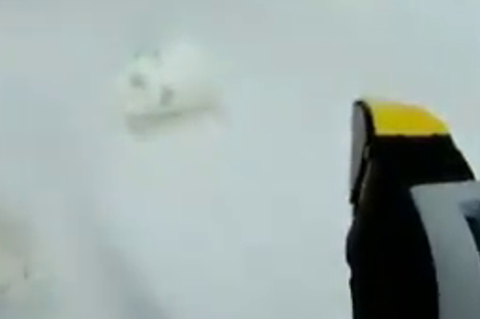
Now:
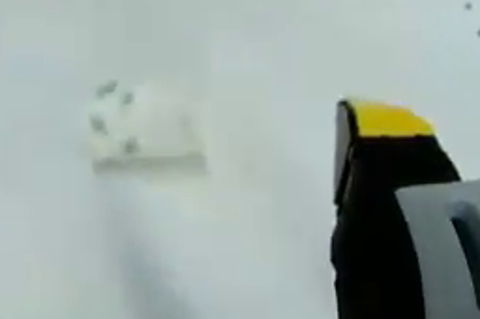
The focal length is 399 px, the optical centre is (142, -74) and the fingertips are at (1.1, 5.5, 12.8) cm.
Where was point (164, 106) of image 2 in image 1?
[189, 58]
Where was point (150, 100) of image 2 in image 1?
[181, 53]
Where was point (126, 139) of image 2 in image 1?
[162, 91]
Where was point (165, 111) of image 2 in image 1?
[191, 62]
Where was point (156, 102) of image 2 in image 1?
[186, 55]
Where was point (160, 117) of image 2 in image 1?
[188, 67]
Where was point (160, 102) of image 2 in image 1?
[189, 55]
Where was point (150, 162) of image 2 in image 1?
[178, 118]
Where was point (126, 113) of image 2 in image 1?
[160, 68]
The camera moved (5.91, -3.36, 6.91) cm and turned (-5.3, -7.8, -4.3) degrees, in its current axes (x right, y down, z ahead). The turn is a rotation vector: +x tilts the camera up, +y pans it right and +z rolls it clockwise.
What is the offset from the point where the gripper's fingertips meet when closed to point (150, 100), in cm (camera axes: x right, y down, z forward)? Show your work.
Match in image 1: (181, 53)
Lens distortion: significant, but it mostly cancels in the depth
Without the rotation = (181, 53) rotated by (5.3, 7.8, 4.3) degrees = (227, 20)
Disparity in y = 20 - 100 = -80 px
Pixels from centre = 20 - (-74) = 94 px
Depth = (focal length * move down - pixels from centre * move ahead) / disparity = (399 * (-3.36) - 94 * 6.91) / (-80) = (-1340.64 - 649.54) / (-80) = -1990.18 / (-80) = 24.9 cm
Right of the camera: about 0.6 cm
Down from the camera: about 11.6 cm
From the fingertips = (right, down, depth) - fingertips = (0.6, 11.6, 24.9) - (1.1, 5.5, 12.8) = (-0.5, 6.1, 12.1) cm
Between the fingers? no
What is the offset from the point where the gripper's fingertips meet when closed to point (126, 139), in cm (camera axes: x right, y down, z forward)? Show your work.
Match in image 1: (162, 91)
Lens distortion: too large to triangulate
Depth: about 22.6 cm
Right of the camera: about -1.0 cm
Down from the camera: about 13.5 cm
From the fingertips = (right, down, depth) - fingertips = (-1.0, 13.5, 22.6) - (1.1, 5.5, 12.8) = (-2.1, 8.0, 9.8) cm
Between the fingers? no
